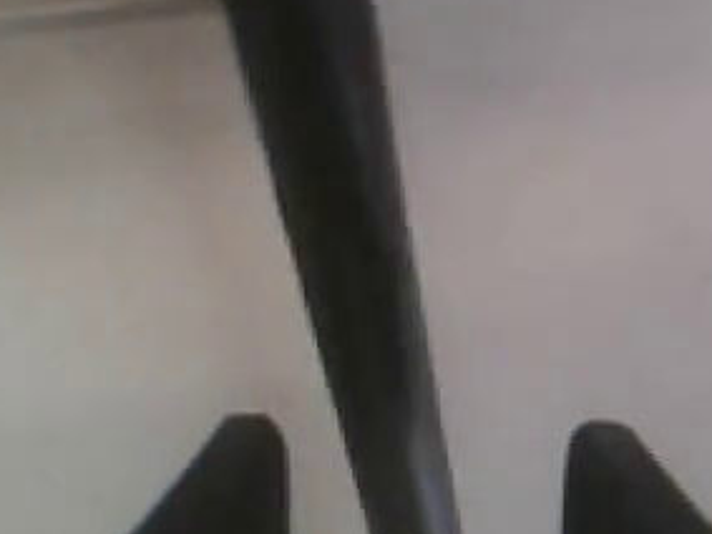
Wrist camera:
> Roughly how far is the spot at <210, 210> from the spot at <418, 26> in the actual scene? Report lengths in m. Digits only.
0.032
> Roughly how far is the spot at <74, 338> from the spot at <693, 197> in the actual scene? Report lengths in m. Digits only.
0.075
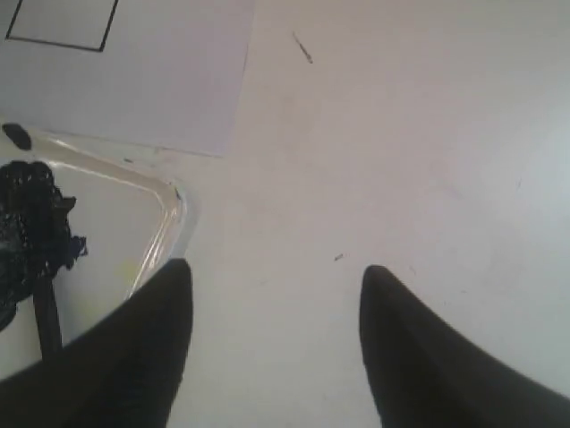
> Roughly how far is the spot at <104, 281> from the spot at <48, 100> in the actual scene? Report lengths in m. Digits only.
0.166
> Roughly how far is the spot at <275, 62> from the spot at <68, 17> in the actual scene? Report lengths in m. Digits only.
0.194
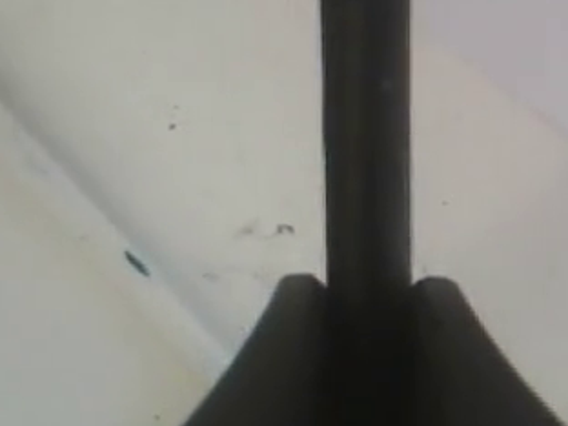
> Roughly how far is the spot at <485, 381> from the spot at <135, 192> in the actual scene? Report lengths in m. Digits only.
0.111
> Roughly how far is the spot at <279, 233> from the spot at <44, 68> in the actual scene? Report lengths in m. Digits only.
0.057
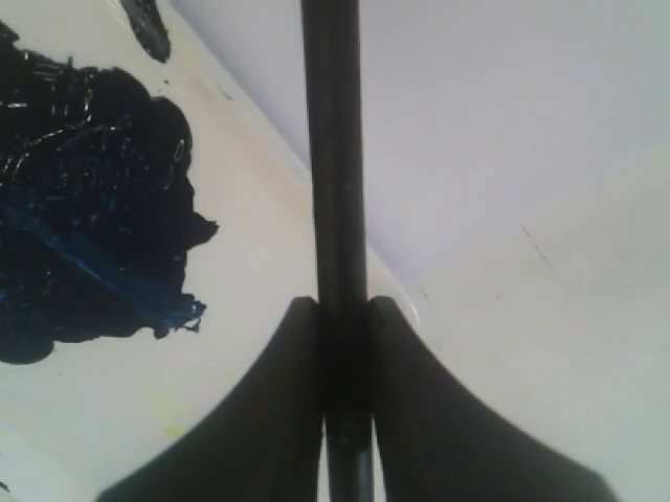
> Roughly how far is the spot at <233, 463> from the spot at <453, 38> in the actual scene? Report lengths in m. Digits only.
0.131
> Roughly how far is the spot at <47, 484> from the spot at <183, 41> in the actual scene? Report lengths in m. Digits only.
0.199
